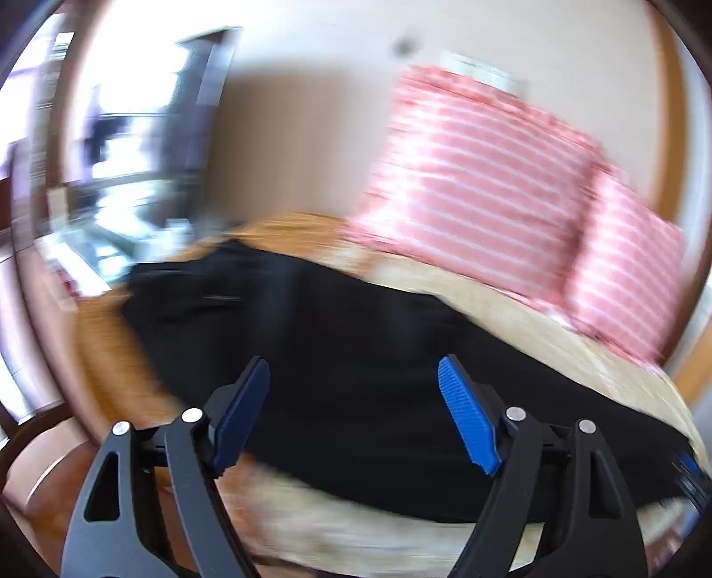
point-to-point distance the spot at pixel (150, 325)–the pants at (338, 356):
6.8 inches
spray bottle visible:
nope
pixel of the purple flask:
purple flask not found
